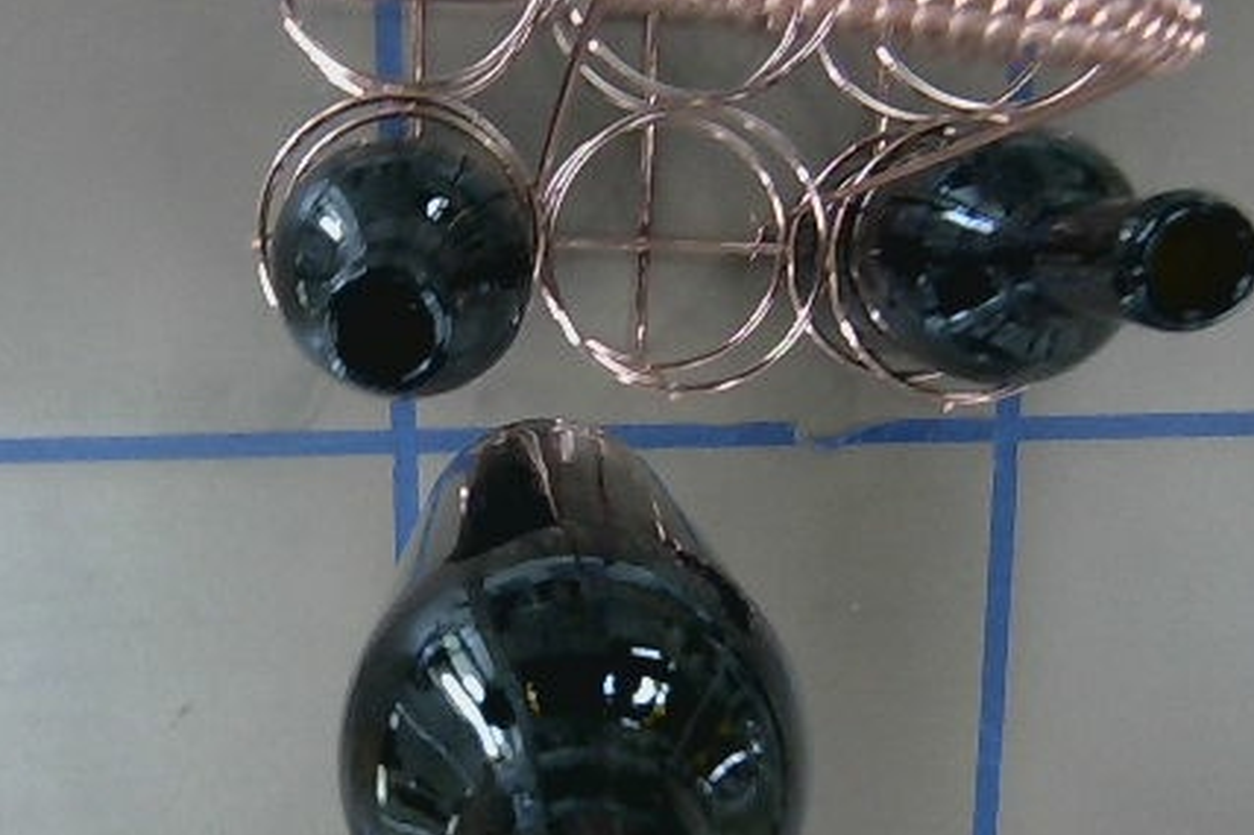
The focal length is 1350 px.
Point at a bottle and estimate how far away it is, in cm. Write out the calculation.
Location: (997, 265)
Opposite edges: (1008, 140), (1079, 360)
Size in pixels = sqrt((1079 - 1008)**2 + (360 - 140)**2) = 231 px
True size ~ 6.4 cm
Distance from the camera = focal length * true size / size in pixels = 1350 * 6.4 / 231 = 37.4 cm
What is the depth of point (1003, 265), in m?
0.343
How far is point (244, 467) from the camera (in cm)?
52.7
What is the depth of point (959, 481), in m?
0.533
